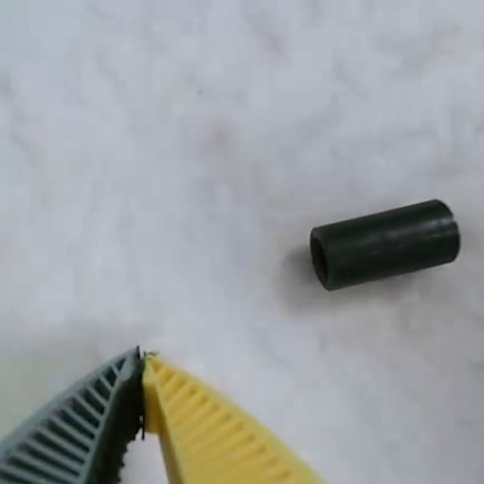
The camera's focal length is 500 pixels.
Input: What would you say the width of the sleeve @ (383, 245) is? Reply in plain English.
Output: The sleeve @ (383, 245) is roughly 1.8 centimetres across.
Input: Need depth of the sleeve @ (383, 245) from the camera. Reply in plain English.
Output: The camera is separated from the sleeve @ (383, 245) by 13.1 centimetres.
